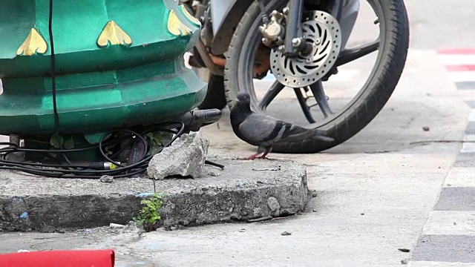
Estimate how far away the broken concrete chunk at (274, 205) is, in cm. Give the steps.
Endpoints: (269, 196), (276, 211)
Real size: about 7.3 cm
Apparent size = sqrt((276 - 269)^2 + (211 - 196)^2) = 17 px
Focal length: about 1890 px
Distance = focal length * real size / apparent size = 1890 * 7.3 / 17 = 811.6 cm
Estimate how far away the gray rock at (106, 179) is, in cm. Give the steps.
Endpoints: (99, 179), (114, 179)
Real size: about 6.9 cm
Apparent size = 114 - 99 = 15 px
Distance = focal length * real size / apparent size = 1890 * 6.9 / 15 = 869.4 cm
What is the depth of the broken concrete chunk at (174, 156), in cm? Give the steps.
Endpoints: (151, 159), (206, 159)
Real size: about 25.6 cm
Apparent size = 206 - 151 = 55 px
Distance = focal length * real size / apparent size = 1890 * 25.6 / 55 = 879.7 cm
